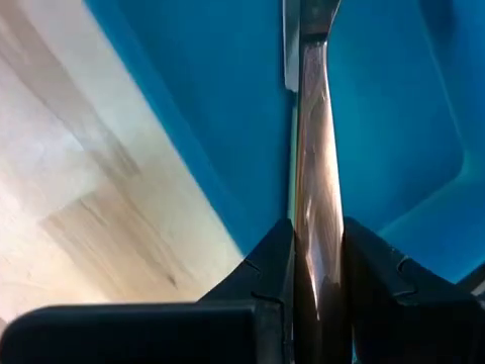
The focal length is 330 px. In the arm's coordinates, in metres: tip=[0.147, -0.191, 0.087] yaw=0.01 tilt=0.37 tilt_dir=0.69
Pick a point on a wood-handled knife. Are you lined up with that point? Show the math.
Wood-handled knife: at (315, 173)
Spot straight below the gripper: (261, 191)
Gap right in the image: about -0.006 m, after correcting for the viewing angle (in raw pixels, the point is right of the landing spot)
Gap up in the image: about 0.022 m
Image right, in the arm's axes = (cos(yaw), sin(yaw)) = (cos(0.01), sin(0.01)) = (1.000, 0.010)
Image up, in the arm's axes = (-sin(yaw), cos(yaw)) = (-0.010, 1.000)
Move = gap right * image right + gap up * image up = -0.006 * (1.000, 0.010) + 0.022 * (-0.010, 1.000) = (-0.006, 0.022) m
Target = tip + move = (0.147, -0.191) + (-0.006, 0.022) = (0.141, -0.169) m
Length of the move = sqrt((-0.006)^2 + 0.022^2) = 0.023 m
Lined up (within 0.02 m)? 0.023 >= 0.02, so no
